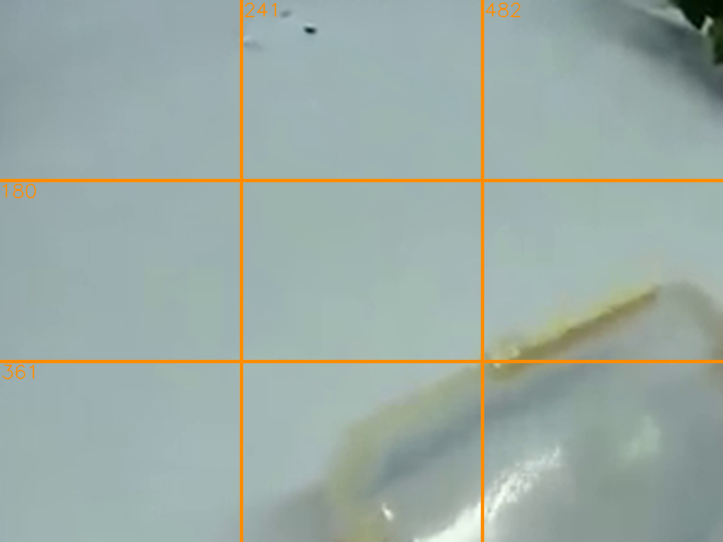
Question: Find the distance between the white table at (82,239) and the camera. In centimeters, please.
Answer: 23.2 cm

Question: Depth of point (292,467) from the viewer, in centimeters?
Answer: 18.4 cm

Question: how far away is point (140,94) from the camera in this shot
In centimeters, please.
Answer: 30.5 cm

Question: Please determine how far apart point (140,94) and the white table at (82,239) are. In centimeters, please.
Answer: 12.0 cm

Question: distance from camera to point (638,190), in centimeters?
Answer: 34.4 cm

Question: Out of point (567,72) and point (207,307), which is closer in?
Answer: point (207,307)

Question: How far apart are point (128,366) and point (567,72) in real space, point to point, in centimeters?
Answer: 42.9 cm

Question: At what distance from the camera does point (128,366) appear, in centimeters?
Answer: 19.8 cm

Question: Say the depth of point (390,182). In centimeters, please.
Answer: 28.8 cm

